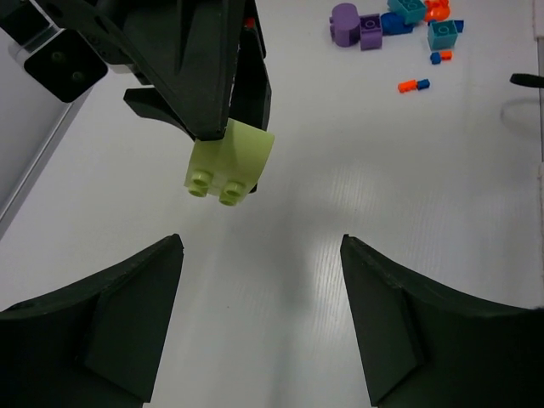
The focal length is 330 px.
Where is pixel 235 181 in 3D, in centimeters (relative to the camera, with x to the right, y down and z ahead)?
(-1.8, -1.0, 15.1)

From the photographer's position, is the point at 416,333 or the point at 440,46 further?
the point at 440,46

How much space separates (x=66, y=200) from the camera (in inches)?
19.74

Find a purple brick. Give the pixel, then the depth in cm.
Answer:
(347, 19), 50.3 cm

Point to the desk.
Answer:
[408,170]

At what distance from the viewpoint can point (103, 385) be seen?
0.083 m

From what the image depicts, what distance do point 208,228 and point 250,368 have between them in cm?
17.5

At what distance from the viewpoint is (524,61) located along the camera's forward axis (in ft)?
1.464

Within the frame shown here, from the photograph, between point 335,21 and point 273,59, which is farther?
point 273,59

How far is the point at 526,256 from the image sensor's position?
1.132ft

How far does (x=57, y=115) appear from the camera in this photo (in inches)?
24.55

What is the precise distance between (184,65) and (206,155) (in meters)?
0.040

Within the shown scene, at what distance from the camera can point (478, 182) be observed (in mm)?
389

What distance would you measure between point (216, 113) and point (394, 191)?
322 millimetres

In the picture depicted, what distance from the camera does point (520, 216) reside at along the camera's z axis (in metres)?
0.363

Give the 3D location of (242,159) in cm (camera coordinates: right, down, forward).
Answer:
(-1.4, -1.9, 14.1)

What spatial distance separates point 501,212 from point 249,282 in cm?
29.6

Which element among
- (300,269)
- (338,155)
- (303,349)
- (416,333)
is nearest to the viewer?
(416,333)

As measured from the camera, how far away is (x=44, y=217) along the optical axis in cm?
49.5
